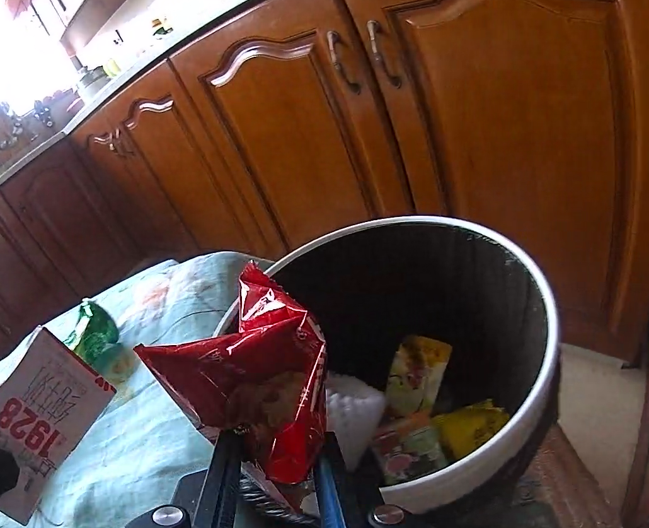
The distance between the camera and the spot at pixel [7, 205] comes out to 107.7 cm.
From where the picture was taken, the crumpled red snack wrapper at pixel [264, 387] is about 11.3 cm away.
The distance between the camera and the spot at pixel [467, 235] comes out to 23.0 cm.
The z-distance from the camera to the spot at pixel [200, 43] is 64.2 cm.
